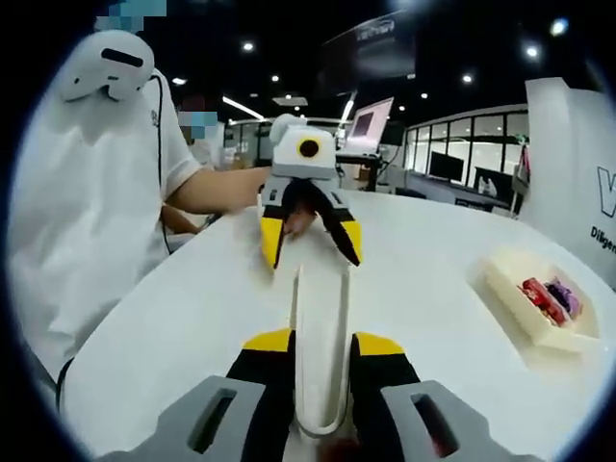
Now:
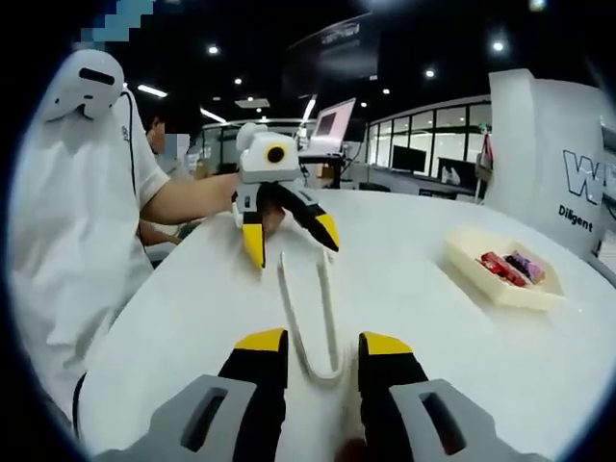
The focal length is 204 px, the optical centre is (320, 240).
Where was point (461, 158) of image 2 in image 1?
[498, 169]
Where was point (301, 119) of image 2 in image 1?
[340, 120]
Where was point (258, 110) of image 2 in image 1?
[296, 108]
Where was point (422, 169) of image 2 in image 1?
[459, 178]
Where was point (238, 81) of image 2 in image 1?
[275, 78]
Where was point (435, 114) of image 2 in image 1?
[473, 121]
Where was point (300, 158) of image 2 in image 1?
[337, 157]
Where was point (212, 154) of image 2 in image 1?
[249, 149]
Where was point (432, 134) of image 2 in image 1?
[470, 142]
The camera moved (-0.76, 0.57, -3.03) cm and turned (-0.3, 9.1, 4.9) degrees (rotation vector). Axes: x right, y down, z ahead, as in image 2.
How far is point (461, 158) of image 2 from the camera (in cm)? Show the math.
Same point in image 1: (498, 169)
Lens distortion: too large to triangulate
Depth by eye: about 305.4 cm
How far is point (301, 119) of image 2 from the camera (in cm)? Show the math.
Same point in image 1: (340, 120)
Lens distortion: too large to triangulate
Depth by eye: about 480.8 cm
